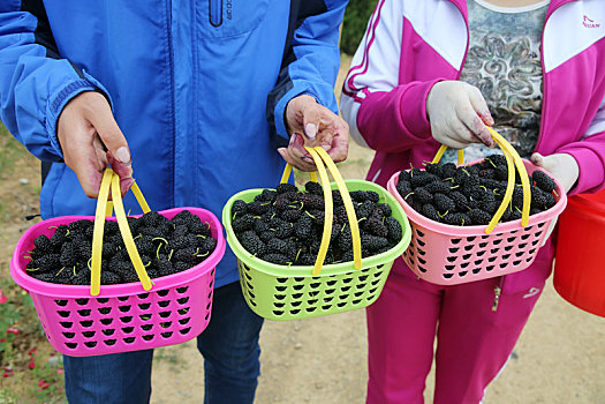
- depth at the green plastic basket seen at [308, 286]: 87.9 cm
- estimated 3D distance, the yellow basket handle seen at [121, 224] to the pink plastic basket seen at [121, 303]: 9.8 cm
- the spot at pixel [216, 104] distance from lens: 98.0 cm
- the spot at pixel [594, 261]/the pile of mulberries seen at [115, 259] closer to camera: the pile of mulberries seen at [115, 259]
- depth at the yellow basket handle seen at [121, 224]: 80.6 cm
